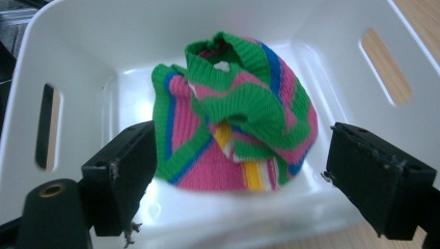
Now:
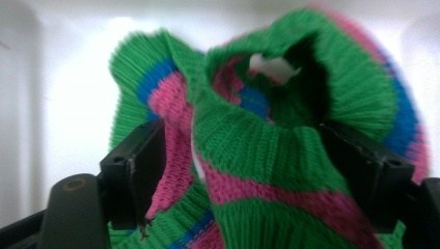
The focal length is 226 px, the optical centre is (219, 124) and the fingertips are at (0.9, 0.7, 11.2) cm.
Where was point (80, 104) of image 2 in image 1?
[137, 106]
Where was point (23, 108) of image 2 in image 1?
[110, 112]
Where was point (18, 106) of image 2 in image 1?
[108, 112]
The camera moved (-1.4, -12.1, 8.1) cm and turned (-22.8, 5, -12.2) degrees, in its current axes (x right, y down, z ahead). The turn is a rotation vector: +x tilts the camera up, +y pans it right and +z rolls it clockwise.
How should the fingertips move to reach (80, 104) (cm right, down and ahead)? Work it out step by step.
Same point in image 1: (137, 106)
Lens distortion: small
Without the rotation = (137, 106) rotated by (22.8, -5, 12.2) degrees = (118, -19)
Disparity in y = -19 - 104 = -123 px
Pixels from centre = -19 - 124 = -143 px
Depth = (focal length * move down - pixels from centre * move ahead) / disparity = (226 * (-12.1) - (-143) * 8.1) / (-123) = (-2734.6 - (-1158.3)) / (-123) = -1576.3 / (-123) = 12.8 cm
Right of the camera = (x - centre x) * depth / focal length = (80 - 219) * 12.8 / 226 = -7.9 cm
Down from the camera = (y - centre y) * depth / focal length = (104 - 124) * 12.8 / 226 = -1.1 cm
Offset = (right, down, depth) - fingertips = (-7.9, -1.1, 12.8) - (0.9, 0.7, 11.2) = (-8.8, -1.8, 1.6) cm
Between the fingers? no
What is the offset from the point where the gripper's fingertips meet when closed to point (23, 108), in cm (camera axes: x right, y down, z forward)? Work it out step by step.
Same point in image 1: (110, 112)
Lens distortion: small
Without the rotation = (110, 112) rotated by (22.8, -5, 12.2) degrees = (84, -19)
Disparity in y = -19 - 108 = -127 px
Pixels from centre = -19 - 124 = -143 px
Depth = (focal length * move down - pixels from centre * move ahead) / disparity = (226 * (-12.1) - (-143) * 8.1) / (-127) = (-2734.6 - (-1158.3)) / (-127) = -1576.3 / (-127) = 12.4 cm
Right of the camera = (x - centre x) * depth / focal length = (23 - 219) * 12.4 / 226 = -10.8 cm
Down from the camera = (y - centre y) * depth / focal length = (108 - 124) * 12.4 / 226 = -0.9 cm
Offset = (right, down, depth) - fingertips = (-10.8, -0.9, 12.4) - (0.9, 0.7, 11.2) = (-11.7, -1.6, 1.2) cm
Between the fingers? no
